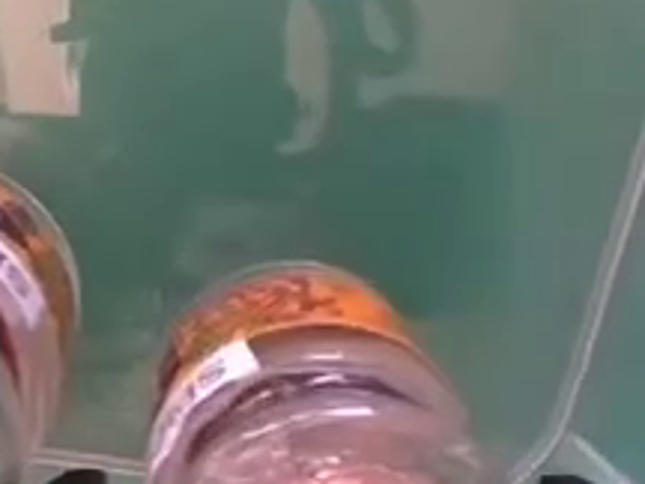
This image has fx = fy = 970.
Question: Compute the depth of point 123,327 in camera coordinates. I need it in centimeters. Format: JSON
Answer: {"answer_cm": 14.4}

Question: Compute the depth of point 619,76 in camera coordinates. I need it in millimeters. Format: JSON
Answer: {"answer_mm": 148}

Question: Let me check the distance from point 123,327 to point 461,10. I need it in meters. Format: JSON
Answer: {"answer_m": 0.067}

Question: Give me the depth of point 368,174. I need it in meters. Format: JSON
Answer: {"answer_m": 0.144}

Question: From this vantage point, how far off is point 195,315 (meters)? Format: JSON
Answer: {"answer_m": 0.132}

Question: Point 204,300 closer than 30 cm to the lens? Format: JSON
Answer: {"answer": true}

